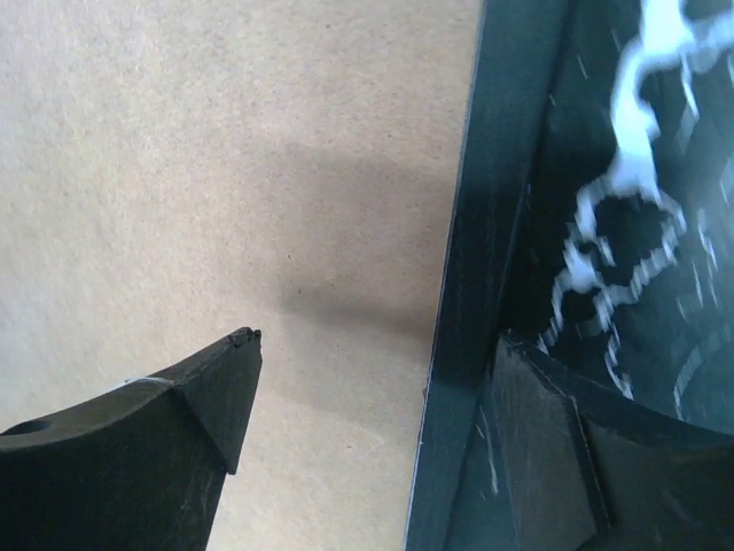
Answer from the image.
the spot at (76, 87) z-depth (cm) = 16.3
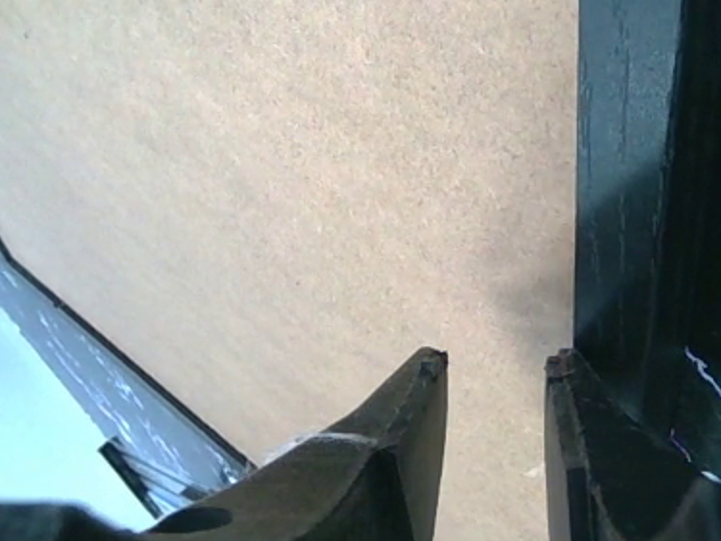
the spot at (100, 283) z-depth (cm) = 41.5
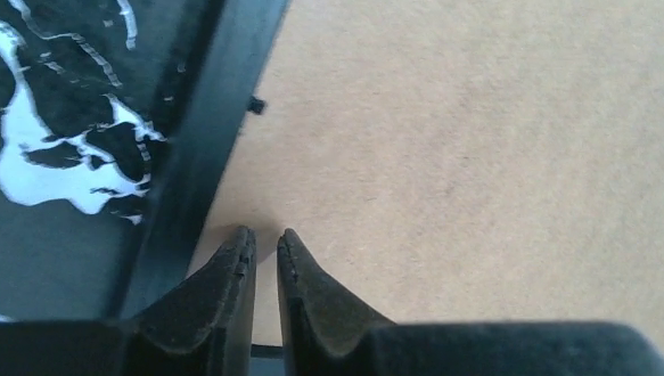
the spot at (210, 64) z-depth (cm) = 13.0
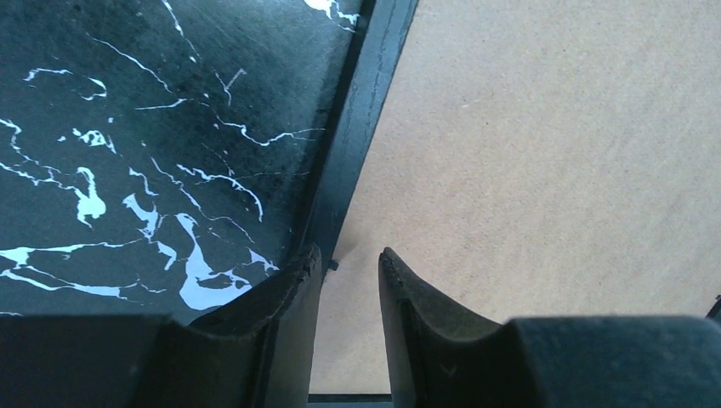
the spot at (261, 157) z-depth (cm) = 14.9
